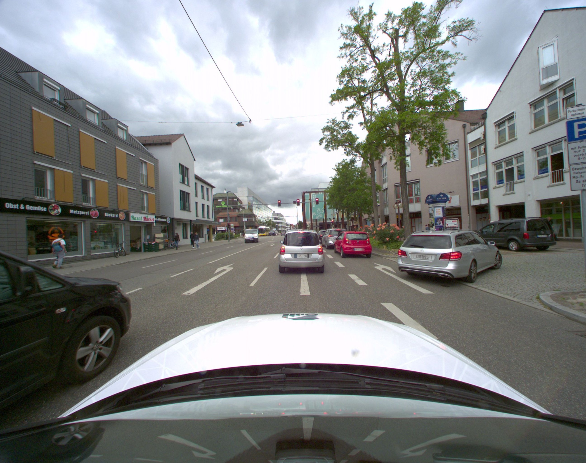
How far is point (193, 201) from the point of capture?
1142 inches

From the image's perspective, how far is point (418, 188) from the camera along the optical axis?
27690 mm

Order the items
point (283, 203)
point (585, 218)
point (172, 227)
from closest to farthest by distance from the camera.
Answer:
1. point (585, 218)
2. point (172, 227)
3. point (283, 203)

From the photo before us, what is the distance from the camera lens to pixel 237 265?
9.66 m

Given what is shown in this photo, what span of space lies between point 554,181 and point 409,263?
1939 cm

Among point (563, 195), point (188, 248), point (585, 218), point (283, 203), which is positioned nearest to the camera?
point (585, 218)

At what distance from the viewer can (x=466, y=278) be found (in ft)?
20.1

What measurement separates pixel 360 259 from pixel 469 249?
5.21 meters

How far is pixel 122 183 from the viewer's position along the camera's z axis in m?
17.2

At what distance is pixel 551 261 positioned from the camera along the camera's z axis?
29.1 feet

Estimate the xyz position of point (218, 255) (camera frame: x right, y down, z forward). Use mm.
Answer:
(-5232, 1649, 14559)

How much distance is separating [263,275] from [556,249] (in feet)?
52.7

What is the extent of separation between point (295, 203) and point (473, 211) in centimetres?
2280

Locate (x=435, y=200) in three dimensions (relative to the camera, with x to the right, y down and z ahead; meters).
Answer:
(11.06, -2.34, 17.45)

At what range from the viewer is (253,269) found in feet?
28.0

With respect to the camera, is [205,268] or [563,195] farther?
[563,195]

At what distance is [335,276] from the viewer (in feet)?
23.9

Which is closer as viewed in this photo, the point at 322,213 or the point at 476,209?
the point at 476,209

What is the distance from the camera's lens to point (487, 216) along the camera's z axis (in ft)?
81.0

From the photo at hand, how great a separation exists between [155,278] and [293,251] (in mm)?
4664

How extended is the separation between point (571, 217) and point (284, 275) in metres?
22.6

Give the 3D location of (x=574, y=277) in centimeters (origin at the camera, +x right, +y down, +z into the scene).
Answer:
(802, 134, 634)

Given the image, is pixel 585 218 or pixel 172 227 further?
pixel 172 227
